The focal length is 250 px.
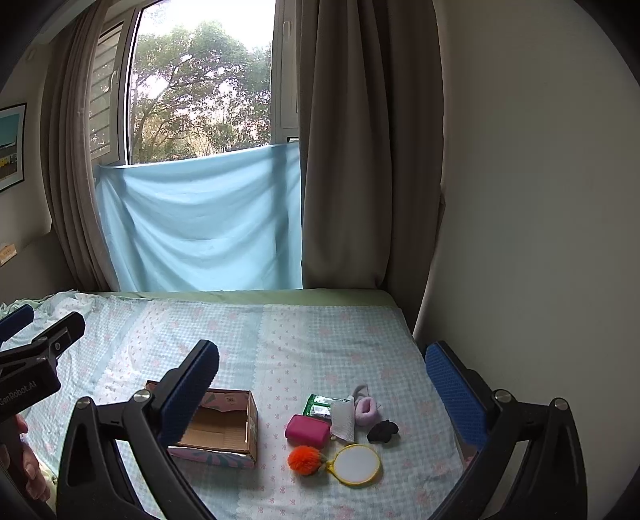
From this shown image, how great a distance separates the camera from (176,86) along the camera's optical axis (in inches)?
33.02

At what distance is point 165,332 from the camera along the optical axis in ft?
2.650

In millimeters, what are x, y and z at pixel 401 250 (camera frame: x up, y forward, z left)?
(94, 984, -338)

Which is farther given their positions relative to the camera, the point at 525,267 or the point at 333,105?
the point at 333,105

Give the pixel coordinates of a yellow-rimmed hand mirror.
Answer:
[356, 464]

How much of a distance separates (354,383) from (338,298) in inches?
16.63

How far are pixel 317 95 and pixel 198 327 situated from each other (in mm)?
968

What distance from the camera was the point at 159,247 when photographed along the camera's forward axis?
3.765 ft

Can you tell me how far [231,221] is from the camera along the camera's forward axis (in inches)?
44.67

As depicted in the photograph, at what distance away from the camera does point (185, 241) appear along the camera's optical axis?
1.154 metres

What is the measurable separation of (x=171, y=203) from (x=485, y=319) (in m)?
1.419

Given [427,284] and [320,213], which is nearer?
[320,213]

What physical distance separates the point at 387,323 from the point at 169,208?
1.158 metres

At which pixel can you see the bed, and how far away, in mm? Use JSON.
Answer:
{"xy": [320, 340], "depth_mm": 807}

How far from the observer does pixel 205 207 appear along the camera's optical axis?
108.5cm

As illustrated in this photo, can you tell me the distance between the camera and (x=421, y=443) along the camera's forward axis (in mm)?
464

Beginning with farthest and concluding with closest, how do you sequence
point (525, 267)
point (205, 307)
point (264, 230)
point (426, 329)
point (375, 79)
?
point (264, 230), point (426, 329), point (205, 307), point (375, 79), point (525, 267)

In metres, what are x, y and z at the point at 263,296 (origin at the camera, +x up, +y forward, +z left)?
(-0.099, 1.029, 0.242)

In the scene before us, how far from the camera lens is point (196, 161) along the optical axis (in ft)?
3.225
